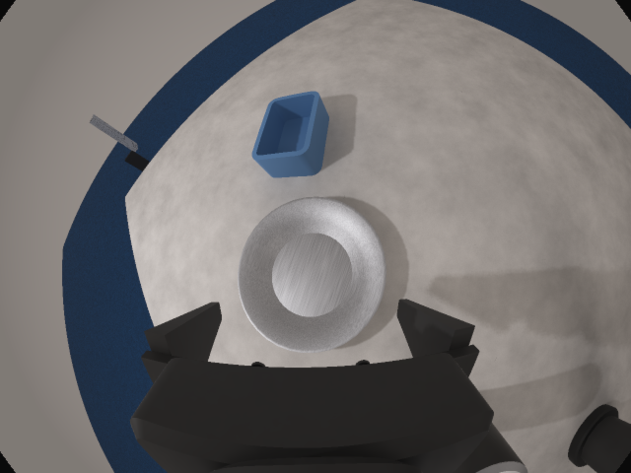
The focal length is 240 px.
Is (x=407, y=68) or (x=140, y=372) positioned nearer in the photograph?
(x=407, y=68)

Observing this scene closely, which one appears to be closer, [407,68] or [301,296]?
[301,296]

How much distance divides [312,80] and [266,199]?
239 mm

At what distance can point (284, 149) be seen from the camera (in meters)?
0.322

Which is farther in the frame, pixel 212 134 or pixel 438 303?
pixel 212 134

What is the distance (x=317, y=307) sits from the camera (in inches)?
9.60

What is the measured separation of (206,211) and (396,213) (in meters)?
0.277

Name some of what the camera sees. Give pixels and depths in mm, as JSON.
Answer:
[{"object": "tray", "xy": [291, 136], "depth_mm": 325}, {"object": "plate", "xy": [312, 275], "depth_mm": 256}]

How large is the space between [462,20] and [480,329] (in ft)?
2.025

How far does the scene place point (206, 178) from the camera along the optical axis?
367 mm

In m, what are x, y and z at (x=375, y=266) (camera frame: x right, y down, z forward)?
(0.057, 0.029, 0.223)

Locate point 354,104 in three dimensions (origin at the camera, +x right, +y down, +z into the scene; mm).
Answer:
(57, -193, 310)

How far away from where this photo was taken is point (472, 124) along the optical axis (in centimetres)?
24.2

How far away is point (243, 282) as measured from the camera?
26.3 centimetres

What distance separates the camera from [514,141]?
0.216 m

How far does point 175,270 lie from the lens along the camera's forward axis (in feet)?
1.104

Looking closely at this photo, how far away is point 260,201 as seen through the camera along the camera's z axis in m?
0.312

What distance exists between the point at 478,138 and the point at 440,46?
0.763ft
